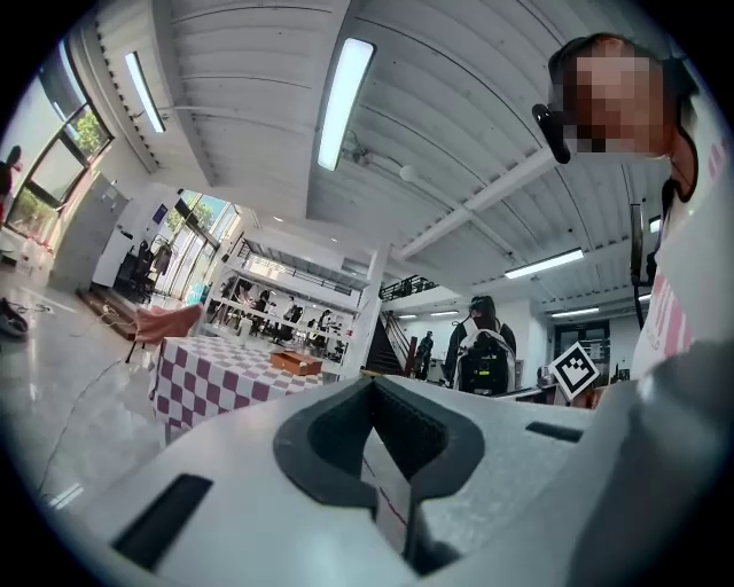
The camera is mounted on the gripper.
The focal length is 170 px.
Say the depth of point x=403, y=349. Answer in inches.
Close to 224.4 in.
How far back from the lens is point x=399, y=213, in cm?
It's roughly 244.0 cm from the lens.
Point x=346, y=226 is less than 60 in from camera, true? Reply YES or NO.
NO
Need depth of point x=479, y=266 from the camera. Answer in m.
Maybe 3.055 m.
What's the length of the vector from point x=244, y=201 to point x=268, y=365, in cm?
303.0 cm
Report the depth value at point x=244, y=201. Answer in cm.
247.2 cm from the camera.
